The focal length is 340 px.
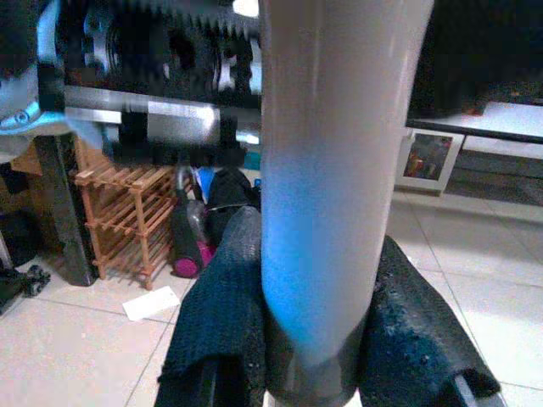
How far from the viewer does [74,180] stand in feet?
3.500

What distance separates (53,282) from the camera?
1.188 metres

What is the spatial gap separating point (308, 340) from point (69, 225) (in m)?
1.247

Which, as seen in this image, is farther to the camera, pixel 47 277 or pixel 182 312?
pixel 47 277

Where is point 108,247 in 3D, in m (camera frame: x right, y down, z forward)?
(-0.597, 0.164, 1.252)

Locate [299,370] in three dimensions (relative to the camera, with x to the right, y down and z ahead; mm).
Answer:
(5, 32, 66)

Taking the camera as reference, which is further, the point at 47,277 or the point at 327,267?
the point at 47,277

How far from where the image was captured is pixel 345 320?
0.062m

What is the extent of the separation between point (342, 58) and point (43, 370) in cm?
116.7

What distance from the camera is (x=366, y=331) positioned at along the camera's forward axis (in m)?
0.065

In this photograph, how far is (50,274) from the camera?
1.229 metres

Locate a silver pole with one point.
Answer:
(327, 170)

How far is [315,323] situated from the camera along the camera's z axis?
6.1 cm

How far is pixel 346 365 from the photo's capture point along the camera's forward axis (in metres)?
0.067

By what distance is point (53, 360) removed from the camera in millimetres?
945

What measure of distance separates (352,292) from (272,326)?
17 millimetres

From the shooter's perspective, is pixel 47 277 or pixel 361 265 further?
pixel 47 277
